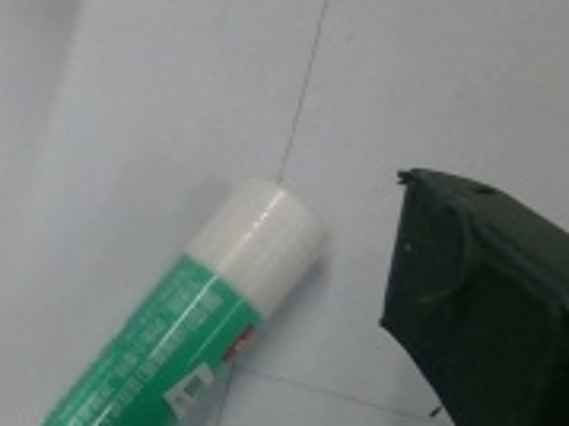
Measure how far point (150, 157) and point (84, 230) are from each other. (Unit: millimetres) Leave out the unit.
27
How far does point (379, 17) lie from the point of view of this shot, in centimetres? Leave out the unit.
19.9
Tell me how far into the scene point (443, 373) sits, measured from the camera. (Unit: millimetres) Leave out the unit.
104
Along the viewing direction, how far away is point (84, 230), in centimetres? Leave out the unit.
17.9
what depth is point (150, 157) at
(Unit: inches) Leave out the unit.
7.3
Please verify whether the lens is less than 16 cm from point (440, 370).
yes
